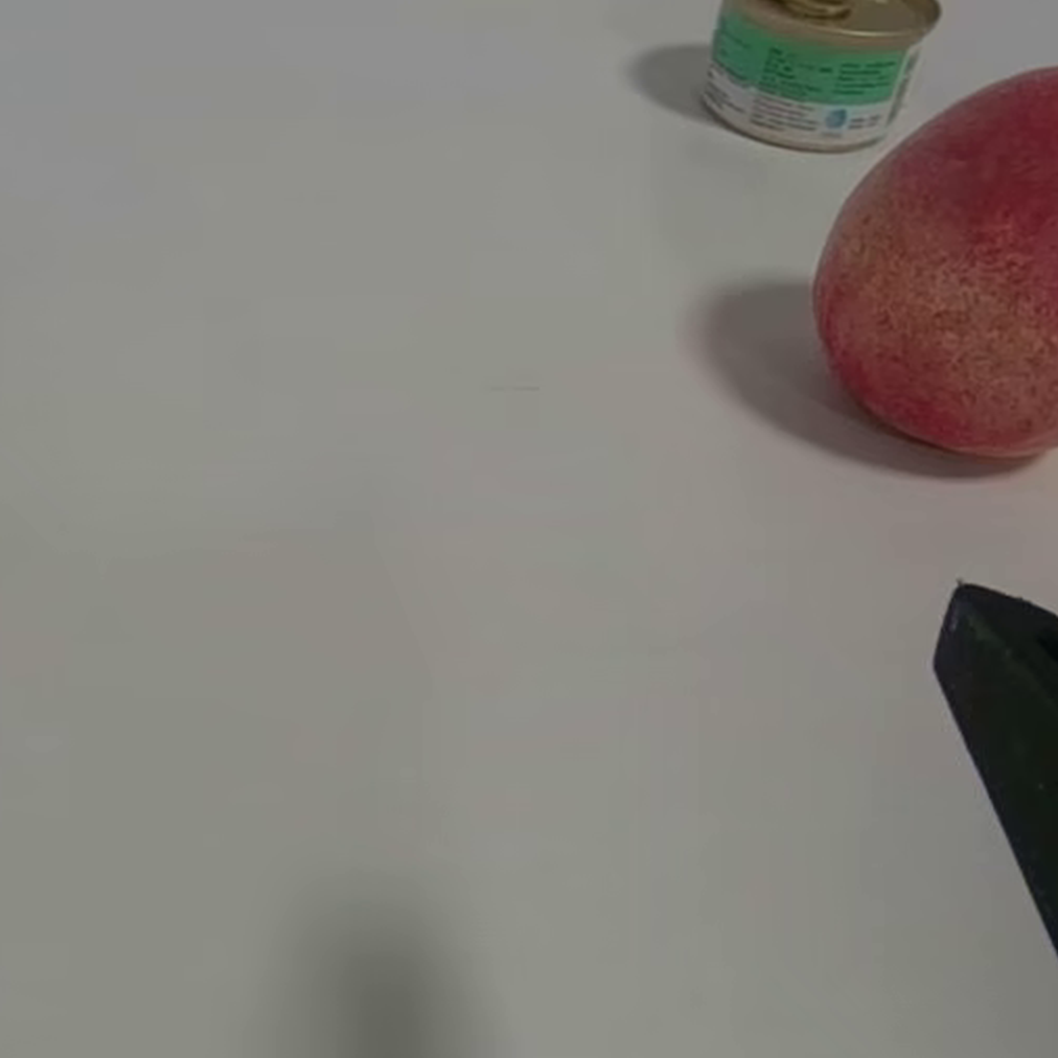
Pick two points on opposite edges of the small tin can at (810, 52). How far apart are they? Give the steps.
True size ≈ 6.0 cm
Edges: (710, 38), (913, 67)
Size in pixels = √((913 - 710)² + (67 - 38)²) = 205 px
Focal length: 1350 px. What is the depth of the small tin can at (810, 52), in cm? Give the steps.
Depth = focal length · true size / size in pixels = 1350 · 6.0 / 205 = 39.5 cm
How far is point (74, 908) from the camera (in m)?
0.20
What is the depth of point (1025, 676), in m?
0.11
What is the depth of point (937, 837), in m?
0.22
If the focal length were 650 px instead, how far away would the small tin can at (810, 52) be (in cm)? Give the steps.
Depth = focal length · true size / size in pixels = 650 · 6.0 / 205 = 19.0 cm
